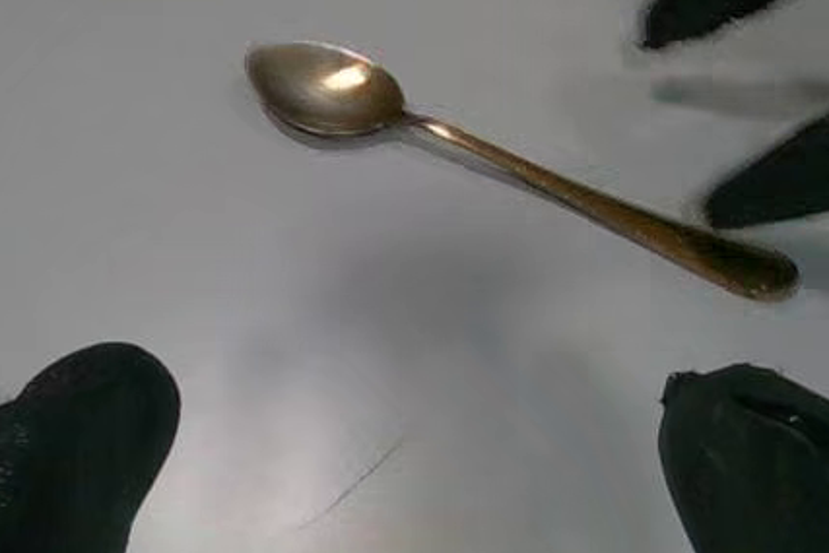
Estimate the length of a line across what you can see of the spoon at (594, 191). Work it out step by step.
Real size: about 18.2 cm
Endpoints: (247, 61), (794, 266)
Apparent size = sqrt((794 - 247)^2 + (266 - 61)^2) = 584 px
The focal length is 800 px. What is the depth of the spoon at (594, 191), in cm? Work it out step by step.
Distance from the camera = focal length * real size / apparent size = 800 * 18.2 / 584 = 24.9 cm
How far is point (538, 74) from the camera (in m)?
0.26
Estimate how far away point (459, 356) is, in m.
0.20
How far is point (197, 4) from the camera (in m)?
0.31
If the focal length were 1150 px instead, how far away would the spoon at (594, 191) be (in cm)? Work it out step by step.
Distance from the camera = focal length * real size / apparent size = 1150 * 18.2 / 584 = 35.8 cm
